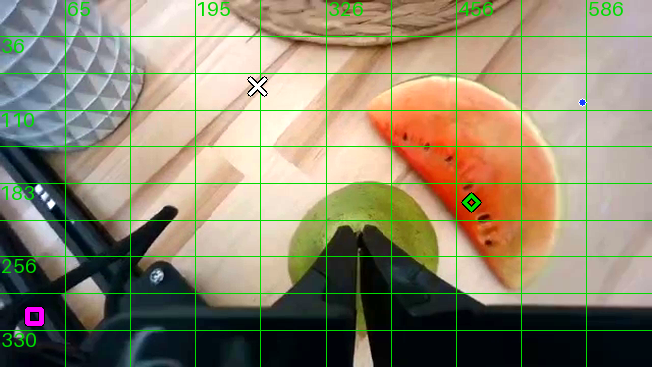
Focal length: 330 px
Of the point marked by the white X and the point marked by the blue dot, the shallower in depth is the point marked by the blue dot.
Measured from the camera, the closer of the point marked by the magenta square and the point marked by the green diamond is the point marked by the green diamond.
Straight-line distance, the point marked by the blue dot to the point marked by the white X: 24.3 centimeters.
